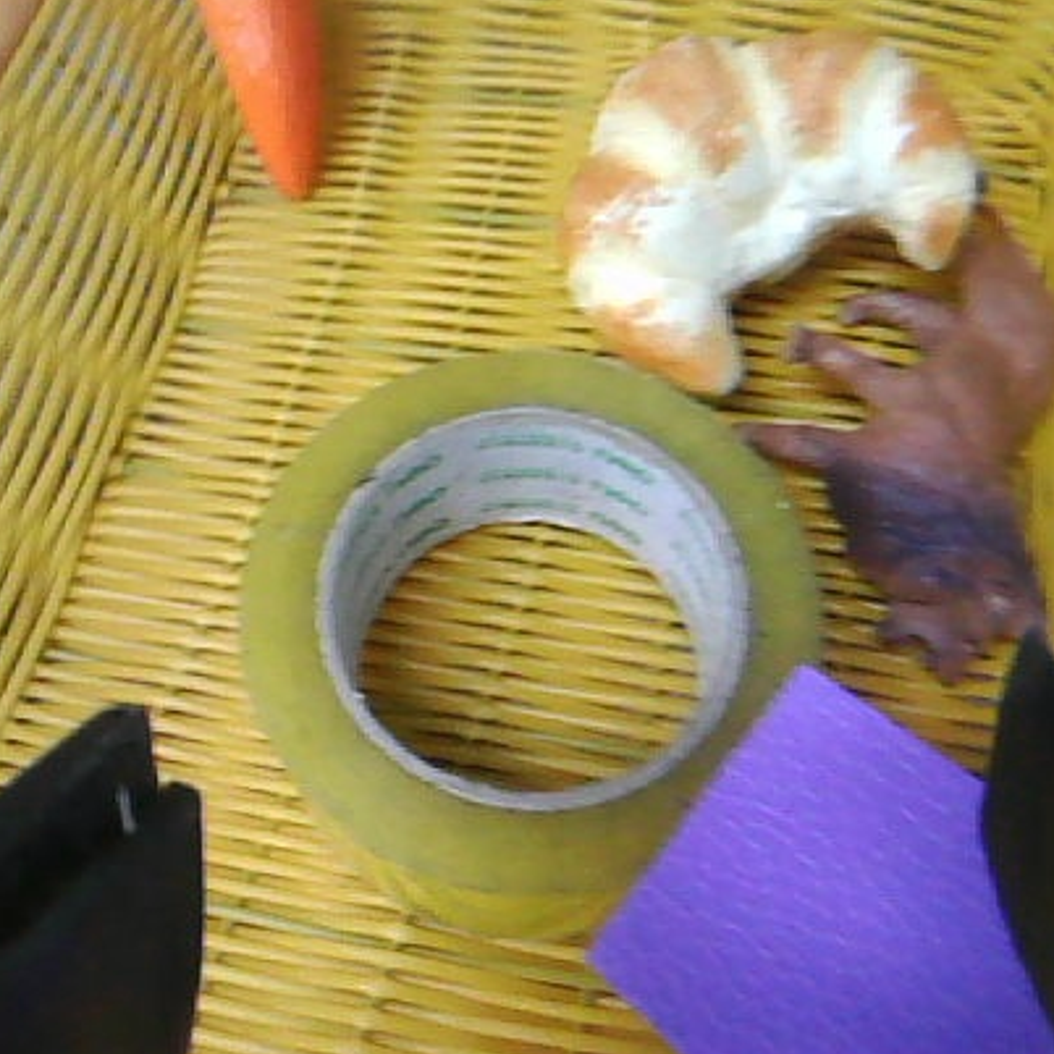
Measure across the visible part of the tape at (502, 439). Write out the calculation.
Actual size: about 11.0 cm
Edges: (336, 827), (685, 398)
Apparent size = sqrt((685 - 336)^2 + (827 - 398)^2) = 553 px
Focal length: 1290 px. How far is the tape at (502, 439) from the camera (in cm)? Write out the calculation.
Depth = focal length * actual size / apparent size = 1290 * 11.0 / 553 = 25.7 cm
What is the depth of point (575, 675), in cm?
29.2
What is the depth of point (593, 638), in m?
0.297
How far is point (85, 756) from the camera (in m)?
0.102
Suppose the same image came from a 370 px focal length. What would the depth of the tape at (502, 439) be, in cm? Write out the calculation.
Depth = focal length * actual size / apparent size = 370 * 11.0 / 553 = 7.4 cm
